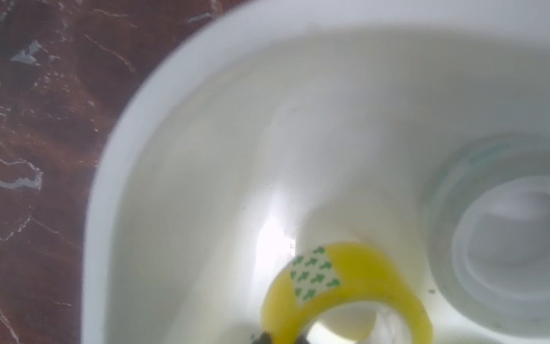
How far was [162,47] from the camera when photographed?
4.61 inches

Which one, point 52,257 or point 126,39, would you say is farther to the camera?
point 52,257

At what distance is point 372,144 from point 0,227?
181mm

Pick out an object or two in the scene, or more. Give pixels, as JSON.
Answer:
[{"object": "storage box", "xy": [167, 84]}]

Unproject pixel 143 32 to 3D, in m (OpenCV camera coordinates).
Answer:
(-0.046, -0.045, 0.117)

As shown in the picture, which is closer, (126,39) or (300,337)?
(300,337)

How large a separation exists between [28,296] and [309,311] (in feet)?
0.549

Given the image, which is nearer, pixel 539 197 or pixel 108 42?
pixel 539 197

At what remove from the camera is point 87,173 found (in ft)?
0.472

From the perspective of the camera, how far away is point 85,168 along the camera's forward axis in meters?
0.143

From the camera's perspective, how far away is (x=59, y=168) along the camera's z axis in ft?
0.484

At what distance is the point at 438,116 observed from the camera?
0.315ft

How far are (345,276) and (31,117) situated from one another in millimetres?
139

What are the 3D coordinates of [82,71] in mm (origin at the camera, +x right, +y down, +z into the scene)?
(-73, -36, 129)

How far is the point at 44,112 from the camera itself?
141mm

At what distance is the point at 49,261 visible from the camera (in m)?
0.168

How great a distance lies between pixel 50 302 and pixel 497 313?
0.639ft

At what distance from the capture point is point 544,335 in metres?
0.089
